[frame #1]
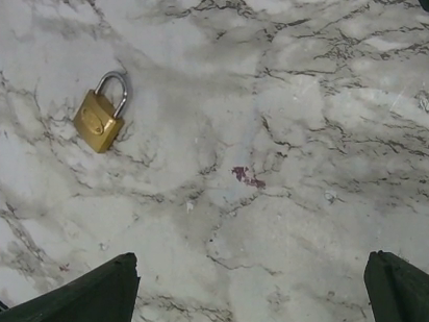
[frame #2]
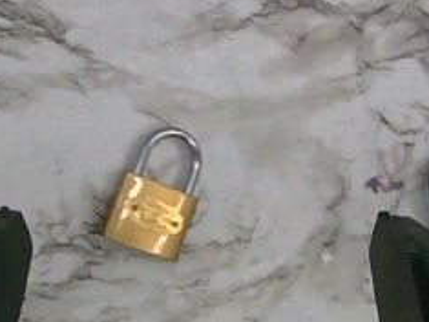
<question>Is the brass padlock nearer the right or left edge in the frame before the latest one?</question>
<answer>left</answer>
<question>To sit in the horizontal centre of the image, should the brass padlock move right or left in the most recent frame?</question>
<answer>right</answer>
